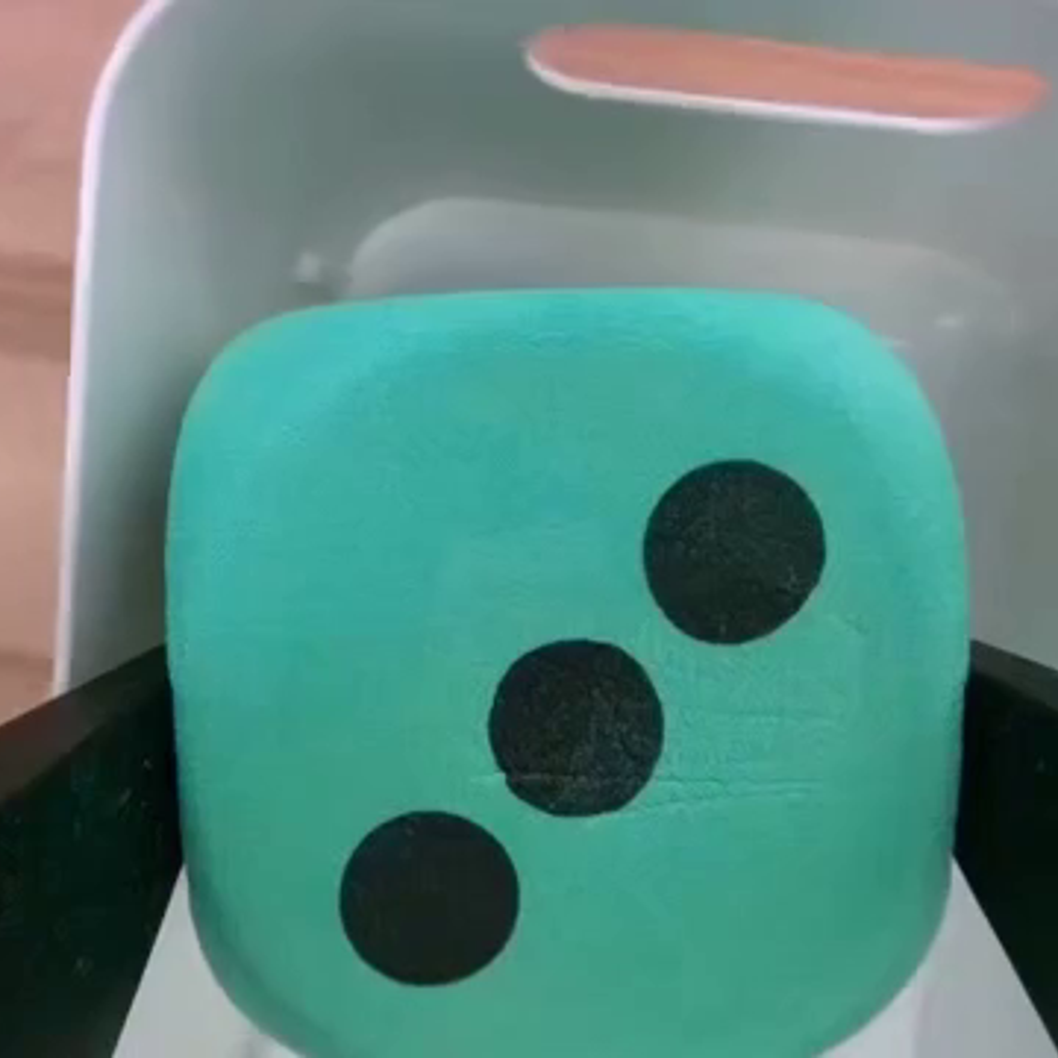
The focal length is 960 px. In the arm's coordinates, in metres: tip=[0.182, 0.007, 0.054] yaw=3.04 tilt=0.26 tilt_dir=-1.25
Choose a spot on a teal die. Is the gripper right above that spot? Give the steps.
Teal die: pixel (568, 615)
Where the gripper would land: (581, 687)
Error right in the picture ≈ -0.001 m
Error up in the picture ≈ 0.012 m
Picture right, in the arm's axes = (cos(yaw), sin(yaw)) = (cos(3.04), sin(3.04)) = (-0.995, 0.101)
Picture up, in the arm's axes = (-sin(yaw), cos(yaw)) = (-0.101, -0.995)
Move = error right × picture right + error up × picture up = -0.001 × (-0.995, 0.101) + 0.012 × (-0.101, -0.995) = (0.000, -0.012) m
New position = tip + move = (0.182, 0.007) + (0.000, -0.012) = (0.182, -0.005) m
Distance to move = √(0.000² + (-0.012)²) = 0.012 m
Lined up (within 0.02 m)? 0.012 < 0.02, so yes
